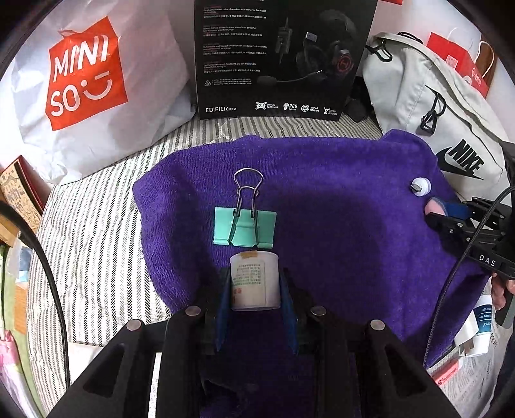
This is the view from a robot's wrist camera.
From the camera's view, relative to the white USB night light, the black headset box at (283,58) is on the left.
To reach the small white jar, the white USB night light would have to move horizontally in the image, toward the left.
the on-screen vertical direction for getting the small white jar to the white USB night light is up
To be in the horizontal centre of the wrist-camera image, the purple towel at (338,225) would need to be nudged to the left.
To reach the mint binder clip, the purple towel at (338,225) would have to move horizontally in the image, toward the left.
Pushing the purple towel at (338,225) to the small white jar moves it, in depth from the camera, closer
the small white jar is the destination; in depth from the camera, the black headset box at (283,58) goes closer
Pushing the white USB night light to the small white jar moves it, in depth from the camera, closer
